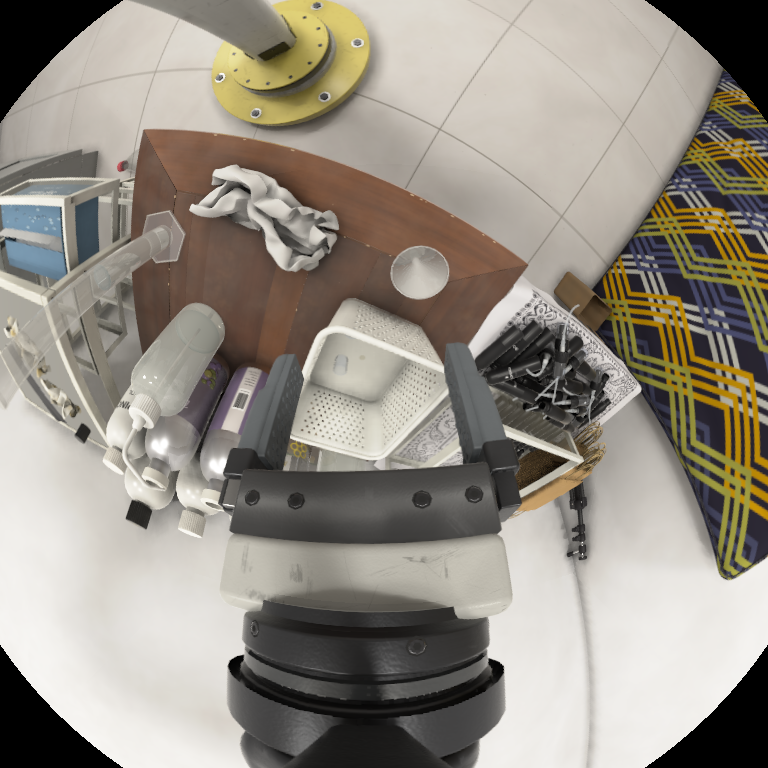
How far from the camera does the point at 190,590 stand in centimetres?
26.6

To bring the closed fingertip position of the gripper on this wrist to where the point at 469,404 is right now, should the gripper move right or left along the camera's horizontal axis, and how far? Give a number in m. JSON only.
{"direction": "right", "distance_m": 0.037}

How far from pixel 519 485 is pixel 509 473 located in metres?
0.575

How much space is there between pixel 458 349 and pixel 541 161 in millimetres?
740

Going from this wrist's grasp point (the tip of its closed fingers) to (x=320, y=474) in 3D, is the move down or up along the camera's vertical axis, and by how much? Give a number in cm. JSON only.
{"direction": "down", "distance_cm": 3.4}

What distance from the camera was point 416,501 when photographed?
6.3 cm

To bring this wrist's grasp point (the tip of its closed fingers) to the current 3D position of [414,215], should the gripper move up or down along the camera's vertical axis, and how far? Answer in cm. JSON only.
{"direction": "up", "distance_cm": 15.1}

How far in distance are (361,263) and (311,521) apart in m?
0.263

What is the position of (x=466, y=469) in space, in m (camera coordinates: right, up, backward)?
(0.021, -0.022, -0.068)

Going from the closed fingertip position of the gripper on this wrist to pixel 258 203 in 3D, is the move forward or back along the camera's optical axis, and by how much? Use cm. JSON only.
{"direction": "forward", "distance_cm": 5.8}

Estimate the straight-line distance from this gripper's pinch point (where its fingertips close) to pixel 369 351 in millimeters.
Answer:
223

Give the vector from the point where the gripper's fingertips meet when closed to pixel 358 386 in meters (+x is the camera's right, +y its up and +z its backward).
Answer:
(-0.030, -0.014, -0.265)

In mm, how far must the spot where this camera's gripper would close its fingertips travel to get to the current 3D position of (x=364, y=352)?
225

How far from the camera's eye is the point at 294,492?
0.217 feet

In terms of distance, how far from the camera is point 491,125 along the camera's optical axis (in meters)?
0.418

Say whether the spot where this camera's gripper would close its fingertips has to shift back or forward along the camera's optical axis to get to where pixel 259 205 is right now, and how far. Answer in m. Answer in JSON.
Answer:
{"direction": "forward", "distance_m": 0.059}

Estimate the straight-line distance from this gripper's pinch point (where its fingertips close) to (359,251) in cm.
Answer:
18.1

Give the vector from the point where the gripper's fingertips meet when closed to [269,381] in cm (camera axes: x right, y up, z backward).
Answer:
(-4.3, -1.0, 1.8)

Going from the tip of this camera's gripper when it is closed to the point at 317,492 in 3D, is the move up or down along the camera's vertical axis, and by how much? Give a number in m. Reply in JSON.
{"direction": "down", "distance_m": 0.038}

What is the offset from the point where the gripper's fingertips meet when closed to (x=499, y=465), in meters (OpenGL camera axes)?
(0.041, -0.035, 0.054)
